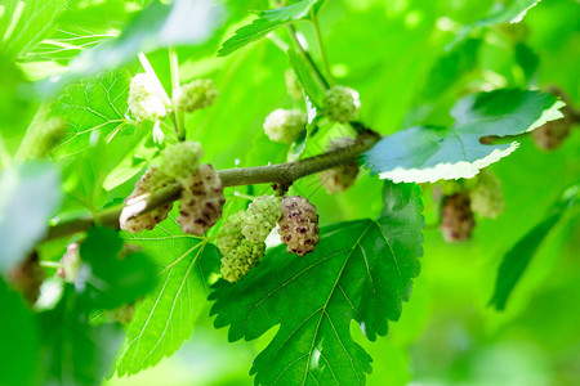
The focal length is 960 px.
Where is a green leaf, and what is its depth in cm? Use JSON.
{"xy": [462, 138], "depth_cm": 31.5}
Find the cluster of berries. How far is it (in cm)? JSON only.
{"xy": [191, 196], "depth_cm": 25.9}
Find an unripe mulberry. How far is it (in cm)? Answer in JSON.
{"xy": [201, 201], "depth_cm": 25.8}
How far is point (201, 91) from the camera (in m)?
0.280
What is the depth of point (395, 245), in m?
0.298
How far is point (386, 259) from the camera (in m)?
0.300
